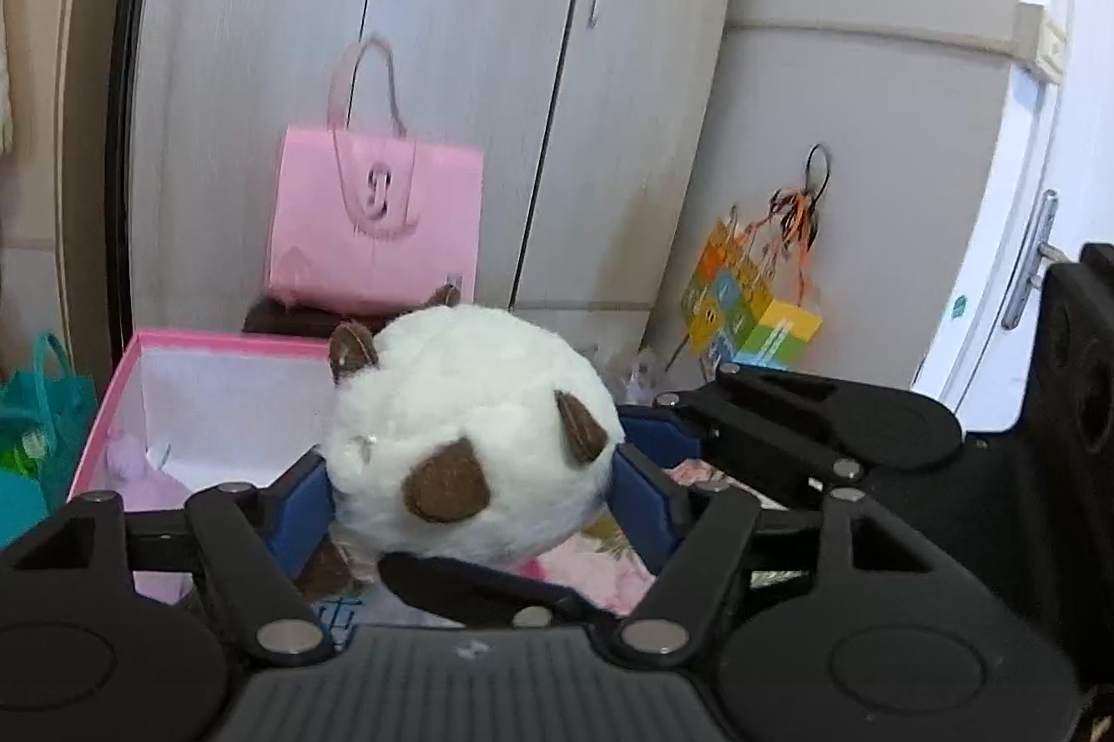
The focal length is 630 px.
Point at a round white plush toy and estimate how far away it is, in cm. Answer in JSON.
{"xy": [473, 433], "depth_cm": 13.2}
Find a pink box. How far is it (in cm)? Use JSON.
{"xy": [153, 380], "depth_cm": 36.5}
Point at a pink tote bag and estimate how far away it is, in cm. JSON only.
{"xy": [378, 221], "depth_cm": 92.5}
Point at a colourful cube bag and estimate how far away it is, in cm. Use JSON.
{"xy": [753, 298], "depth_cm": 88.9}
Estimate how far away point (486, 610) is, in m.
0.125
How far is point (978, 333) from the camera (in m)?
0.672
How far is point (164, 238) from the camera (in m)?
0.938
